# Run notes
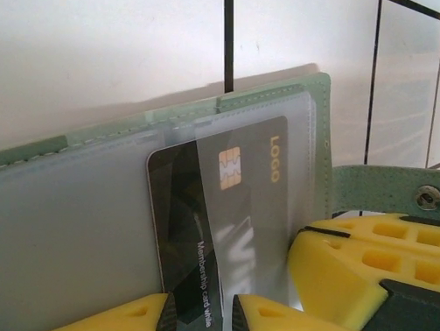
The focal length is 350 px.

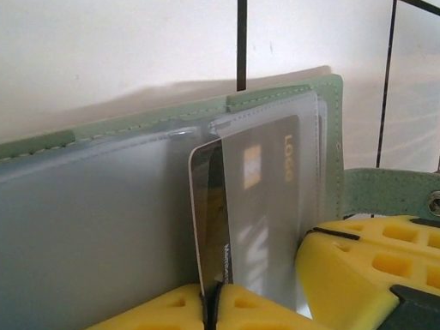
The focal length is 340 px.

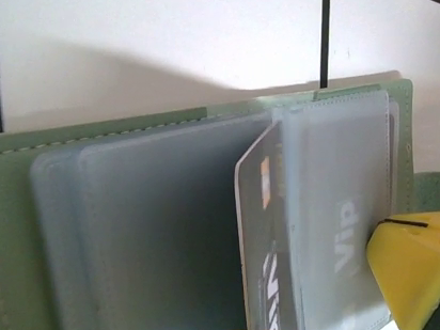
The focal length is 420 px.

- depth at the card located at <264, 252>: 11 cm
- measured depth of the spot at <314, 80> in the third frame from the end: 14 cm
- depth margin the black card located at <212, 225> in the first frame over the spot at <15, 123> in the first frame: 3 cm
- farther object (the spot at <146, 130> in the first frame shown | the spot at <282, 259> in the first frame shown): the spot at <282, 259> in the first frame shown
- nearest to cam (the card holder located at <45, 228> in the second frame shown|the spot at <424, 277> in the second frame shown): the card holder located at <45, 228> in the second frame shown
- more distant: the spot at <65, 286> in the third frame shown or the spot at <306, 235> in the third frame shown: the spot at <306, 235> in the third frame shown
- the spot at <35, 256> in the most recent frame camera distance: 9 cm
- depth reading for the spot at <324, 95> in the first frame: 14 cm
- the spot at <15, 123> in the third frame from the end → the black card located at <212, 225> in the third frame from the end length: 6 cm
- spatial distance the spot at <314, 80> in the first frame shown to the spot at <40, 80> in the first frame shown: 10 cm
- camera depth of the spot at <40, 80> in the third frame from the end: 7 cm
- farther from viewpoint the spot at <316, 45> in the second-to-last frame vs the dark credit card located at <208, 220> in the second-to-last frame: the spot at <316, 45> in the second-to-last frame
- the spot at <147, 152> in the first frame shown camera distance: 8 cm
